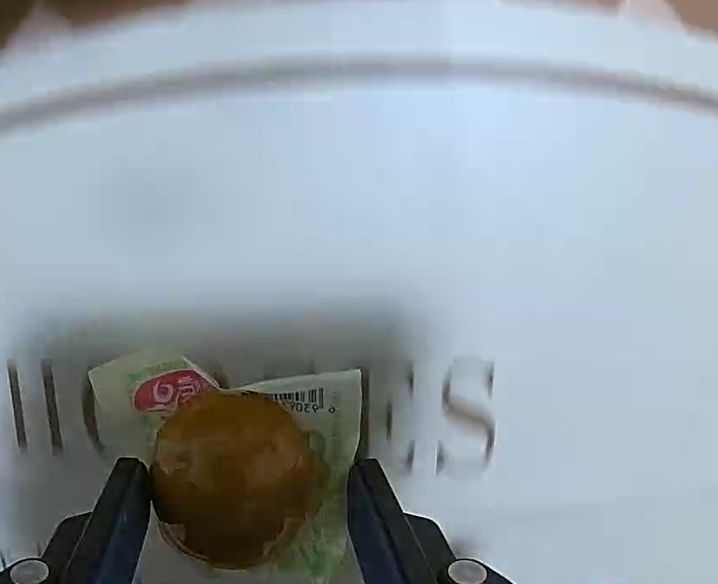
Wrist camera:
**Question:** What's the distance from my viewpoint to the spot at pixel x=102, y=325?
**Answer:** 132 millimetres

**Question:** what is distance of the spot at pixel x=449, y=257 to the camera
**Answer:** 131 millimetres

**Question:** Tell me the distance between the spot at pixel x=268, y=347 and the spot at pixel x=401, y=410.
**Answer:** 38 millimetres

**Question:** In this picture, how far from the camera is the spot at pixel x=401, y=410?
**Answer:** 134 millimetres

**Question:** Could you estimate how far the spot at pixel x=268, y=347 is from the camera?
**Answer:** 132 millimetres

